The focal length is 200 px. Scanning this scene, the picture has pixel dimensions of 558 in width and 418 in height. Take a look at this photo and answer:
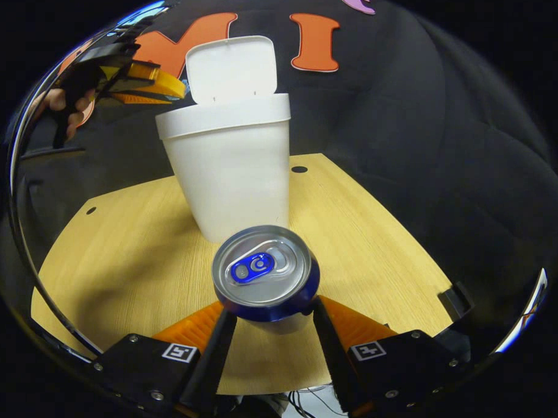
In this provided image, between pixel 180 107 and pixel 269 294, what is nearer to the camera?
pixel 269 294

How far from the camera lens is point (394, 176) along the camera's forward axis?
2.070 feet

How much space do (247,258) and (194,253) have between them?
9.90 inches

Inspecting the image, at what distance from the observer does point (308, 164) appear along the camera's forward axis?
0.62m

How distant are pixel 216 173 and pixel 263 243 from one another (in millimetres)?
176

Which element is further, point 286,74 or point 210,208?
point 286,74

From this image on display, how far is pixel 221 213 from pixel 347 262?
0.21 meters

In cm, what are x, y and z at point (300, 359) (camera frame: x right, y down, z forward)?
(2.7, 19.1, 15.8)

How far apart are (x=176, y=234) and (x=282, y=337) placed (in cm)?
29.5

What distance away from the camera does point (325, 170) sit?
578mm

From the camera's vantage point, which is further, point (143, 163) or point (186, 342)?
point (143, 163)

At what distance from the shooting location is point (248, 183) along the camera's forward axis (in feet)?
0.86

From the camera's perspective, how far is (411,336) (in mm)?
59

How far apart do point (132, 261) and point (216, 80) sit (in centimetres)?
43.8

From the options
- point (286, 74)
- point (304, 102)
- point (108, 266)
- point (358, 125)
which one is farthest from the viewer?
point (358, 125)

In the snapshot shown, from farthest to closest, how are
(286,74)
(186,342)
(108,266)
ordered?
(286,74), (108,266), (186,342)

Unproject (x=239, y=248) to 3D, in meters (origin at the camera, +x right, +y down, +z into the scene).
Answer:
(-0.022, 0.026, 0.109)

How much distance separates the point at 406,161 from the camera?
566 mm

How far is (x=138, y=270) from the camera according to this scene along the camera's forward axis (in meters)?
0.27

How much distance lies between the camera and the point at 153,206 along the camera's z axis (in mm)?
457

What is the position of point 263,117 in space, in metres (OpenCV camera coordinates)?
(-0.017, -0.122, 0.209)

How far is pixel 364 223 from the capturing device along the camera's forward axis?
0.36 meters

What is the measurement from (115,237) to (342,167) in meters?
0.80
